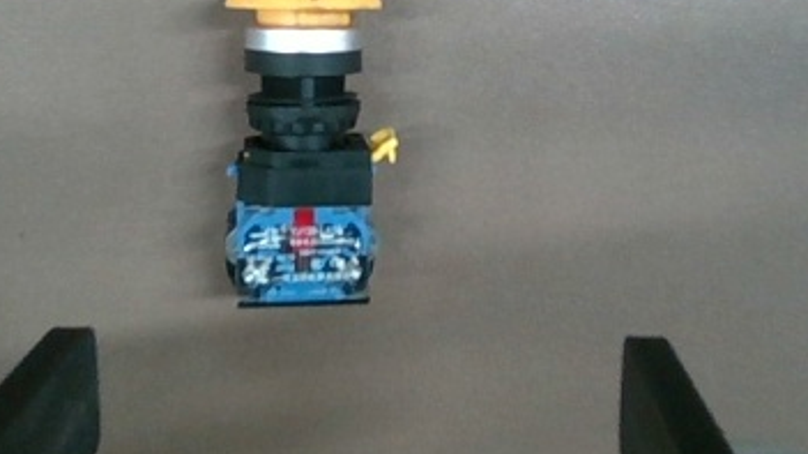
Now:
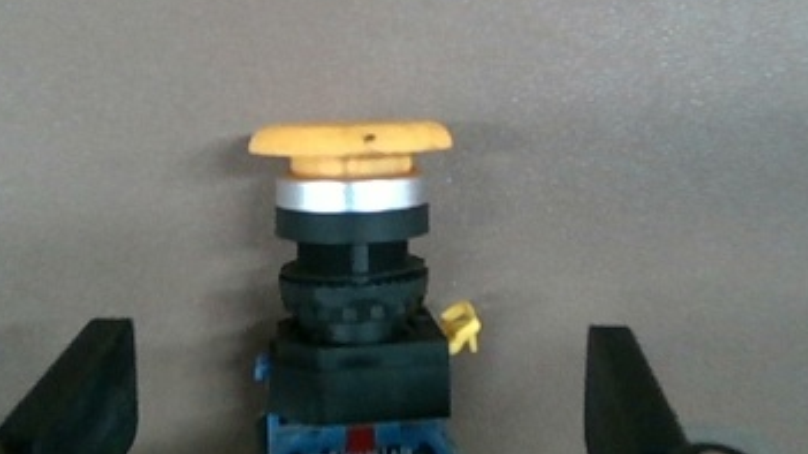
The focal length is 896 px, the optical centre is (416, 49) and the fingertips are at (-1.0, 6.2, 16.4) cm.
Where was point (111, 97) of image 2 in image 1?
out of view
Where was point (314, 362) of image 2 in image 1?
[270, 163]
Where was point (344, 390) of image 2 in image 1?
[292, 183]
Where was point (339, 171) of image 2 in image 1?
[293, 22]
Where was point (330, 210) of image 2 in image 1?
[285, 51]
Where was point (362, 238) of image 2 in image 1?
[309, 73]
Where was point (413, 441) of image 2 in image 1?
[343, 221]
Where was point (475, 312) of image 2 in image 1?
[396, 134]
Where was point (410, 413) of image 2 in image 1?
[341, 202]
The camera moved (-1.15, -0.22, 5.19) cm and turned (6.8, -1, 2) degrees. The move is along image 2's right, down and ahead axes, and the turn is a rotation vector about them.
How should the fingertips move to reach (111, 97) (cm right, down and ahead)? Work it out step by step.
Same point in image 1: out of view, so can't triangulate
Depth ≈ 18.4 cm
Right of the camera = (x - centre x) · depth / focal length = (111 - 416) · 18.4 / 896 = -6.3 cm
Down from the camera = (y - centre y) · depth / focal length = (97 - 49) · 18.4 / 896 = 1.0 cm
Offset = (right, down, depth) - fingertips = (-6.3, 1.0, 18.4) - (-1.0, 6.2, 16.4) = (-5.3, -5.2, 2.0) cm
Between the fingers? no
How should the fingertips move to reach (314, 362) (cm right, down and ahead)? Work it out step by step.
Same point in image 1: (270, 163)
Lens distortion: small
With the camera's turn undone = (270, 163) rotated by (-6.8, 1, -2) degrees = (289, 278)
Parallax in y = 278 - 362 = -84 px
Pixels from centre = 278 - 49 = 229 px
Depth = (focal length · move down - pixels from centre · move ahead) / parallax = (896 · (-0.22) - 229 · 5.19) / (-84) = (-197.12 - 1188.51) / (-84) = -1385.63 / (-84) = 16.5 cm
Right of the camera = (x - centre x) · depth / focal length = (314 - 416) · 16.5 / 896 = -1.9 cm
Down from the camera = (y - centre y) · depth / focal length = (362 - 49) · 16.5 / 896 = 5.8 cm
Offset = (right, down, depth) - fingertips = (-1.9, 5.8, 16.5) - (-1.0, 6.2, 16.4) = (-0.9, -0.4, 0.1) cm
Between the fingers? yes
